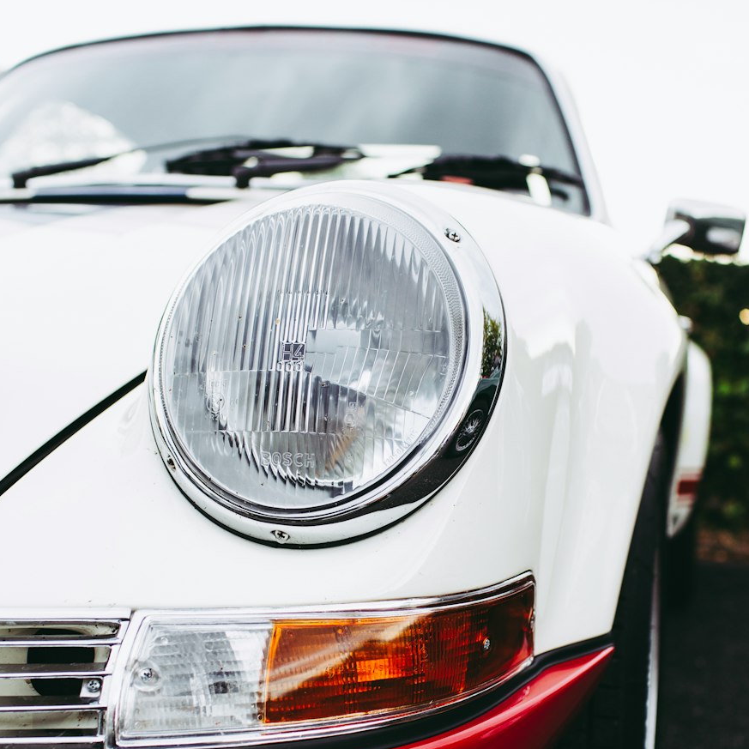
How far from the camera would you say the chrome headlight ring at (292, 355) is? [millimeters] about 717 mm
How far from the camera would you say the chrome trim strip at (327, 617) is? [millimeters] about 677 mm
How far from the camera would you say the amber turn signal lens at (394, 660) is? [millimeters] about 687 mm
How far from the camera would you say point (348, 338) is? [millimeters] about 722 mm
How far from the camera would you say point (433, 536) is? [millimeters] about 697 mm
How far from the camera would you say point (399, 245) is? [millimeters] about 744 mm
